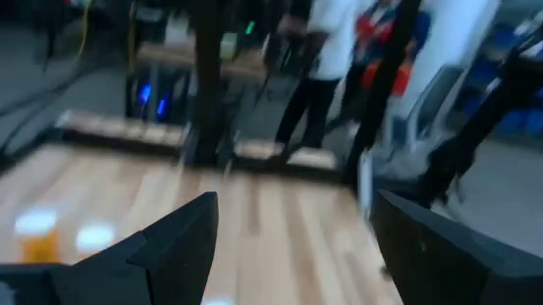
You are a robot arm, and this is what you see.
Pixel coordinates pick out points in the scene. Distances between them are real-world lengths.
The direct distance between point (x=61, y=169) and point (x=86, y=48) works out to 435 centimeters.
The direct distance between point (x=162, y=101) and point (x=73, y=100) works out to 130 centimeters.
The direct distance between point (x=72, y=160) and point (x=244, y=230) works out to 41 centimeters.
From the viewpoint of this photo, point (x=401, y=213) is 9 centimeters away.
